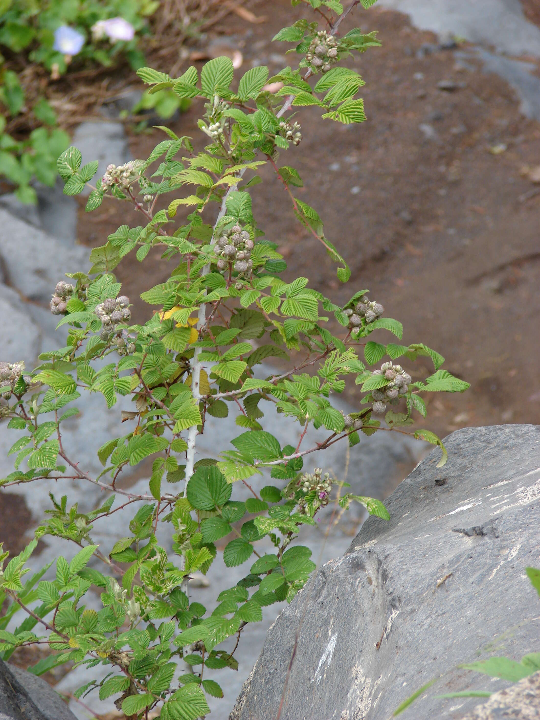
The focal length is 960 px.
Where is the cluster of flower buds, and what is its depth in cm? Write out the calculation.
Pixel: (391, 388)
Opposite edges: (377, 414), (400, 365)
Size in pixels = √((400 - 377)² + (414 - 365)²) = 54 px
Physical size ≈ 5.1 cm
Distance from the camera = focal length · physical size / size in pixels = 960 · 5.1 / 54 = 90.7 cm
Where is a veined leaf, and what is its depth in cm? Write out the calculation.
Pixel: (258, 446)
Opposite edges: (232, 440), (281, 451)
Size in pixels = √((281 - 232)² + (451 - 440)²) = 50 px
Physical size ≈ 4.9 cm
Distance from the camera = focal length · physical size / size in pixels = 960 · 4.9 / 50 = 94.1 cm
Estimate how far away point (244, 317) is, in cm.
104.3
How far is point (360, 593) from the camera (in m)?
0.890
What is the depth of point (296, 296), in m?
0.928
